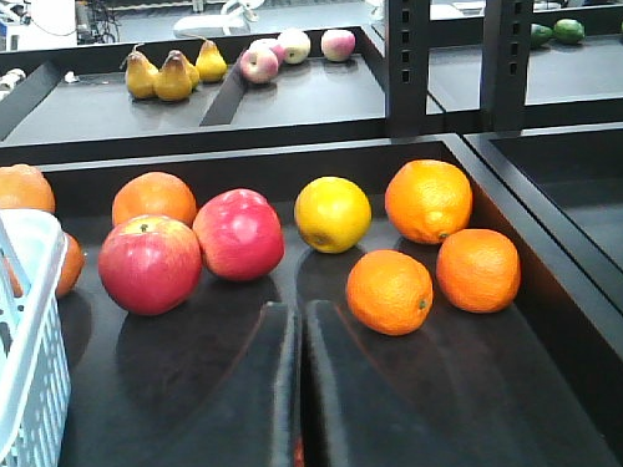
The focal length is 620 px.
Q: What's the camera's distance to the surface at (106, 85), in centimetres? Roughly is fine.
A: Roughly 143 centimetres.
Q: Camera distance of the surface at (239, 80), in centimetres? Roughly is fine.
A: Roughly 132 centimetres.
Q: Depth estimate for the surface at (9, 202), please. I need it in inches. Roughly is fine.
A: Roughly 28 inches.
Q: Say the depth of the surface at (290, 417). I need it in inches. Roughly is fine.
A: Roughly 3 inches.
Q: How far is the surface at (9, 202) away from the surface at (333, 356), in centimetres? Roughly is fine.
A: Roughly 71 centimetres.
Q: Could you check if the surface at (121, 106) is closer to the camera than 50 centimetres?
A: No.
